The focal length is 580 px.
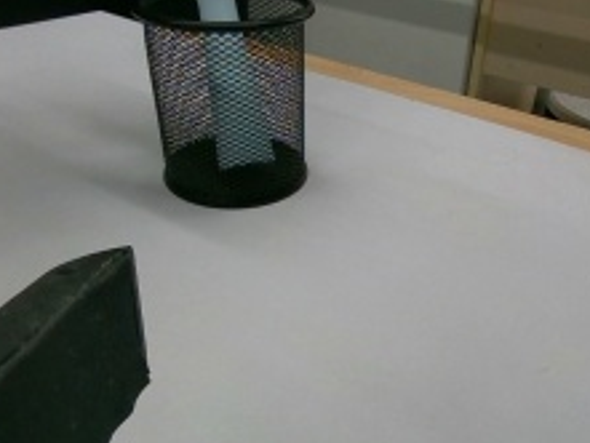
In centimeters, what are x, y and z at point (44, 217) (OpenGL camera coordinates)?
(-12.7, 0.2, -31.1)

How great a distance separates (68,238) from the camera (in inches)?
11.63

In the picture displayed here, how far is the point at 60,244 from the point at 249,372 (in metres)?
0.128

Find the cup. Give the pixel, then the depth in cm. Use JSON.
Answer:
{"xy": [228, 100], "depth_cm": 29.0}

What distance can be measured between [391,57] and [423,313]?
4.831 ft

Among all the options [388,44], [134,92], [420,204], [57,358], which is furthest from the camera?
[388,44]

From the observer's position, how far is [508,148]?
39.2 cm

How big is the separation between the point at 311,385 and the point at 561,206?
7.79 inches

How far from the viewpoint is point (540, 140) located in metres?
0.404

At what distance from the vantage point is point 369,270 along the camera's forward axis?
0.272m

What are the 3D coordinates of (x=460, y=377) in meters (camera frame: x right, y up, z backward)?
(0.063, -0.059, -0.213)

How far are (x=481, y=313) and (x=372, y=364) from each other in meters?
0.058

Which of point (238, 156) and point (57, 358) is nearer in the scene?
point (57, 358)

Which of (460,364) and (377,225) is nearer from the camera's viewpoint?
(460,364)

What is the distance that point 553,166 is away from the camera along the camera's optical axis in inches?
14.38

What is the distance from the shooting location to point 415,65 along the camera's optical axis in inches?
62.01

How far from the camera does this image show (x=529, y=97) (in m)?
1.921

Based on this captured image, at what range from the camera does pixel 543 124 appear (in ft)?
1.536
